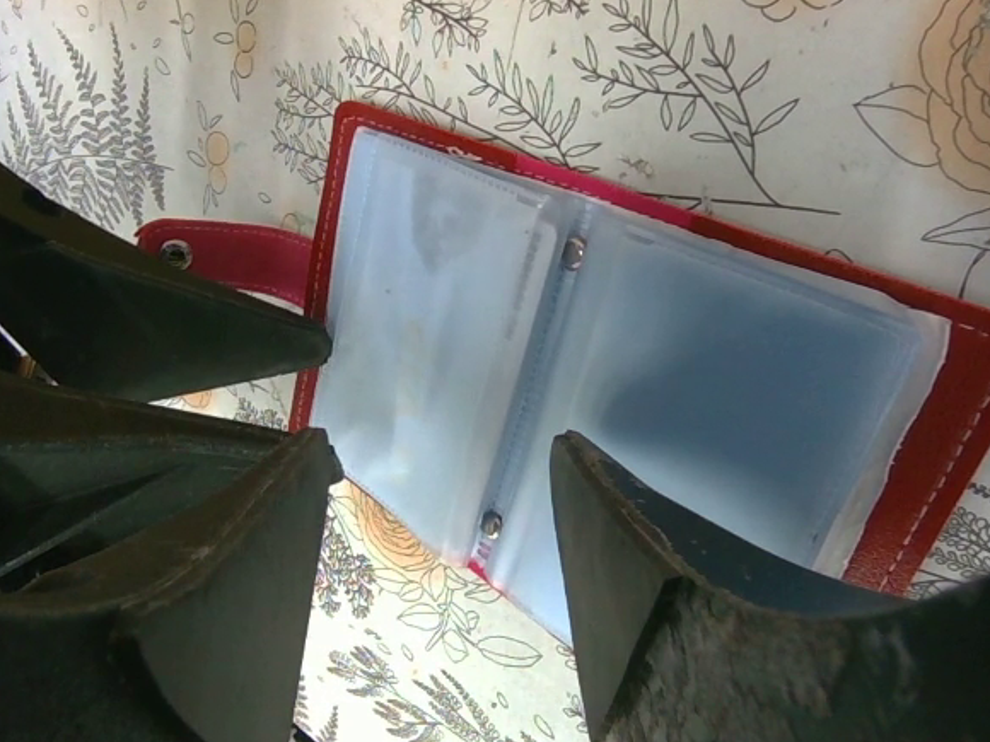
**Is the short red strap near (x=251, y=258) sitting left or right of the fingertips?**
left

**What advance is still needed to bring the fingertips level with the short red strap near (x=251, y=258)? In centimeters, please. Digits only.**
7.9

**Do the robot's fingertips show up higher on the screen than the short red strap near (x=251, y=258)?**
no

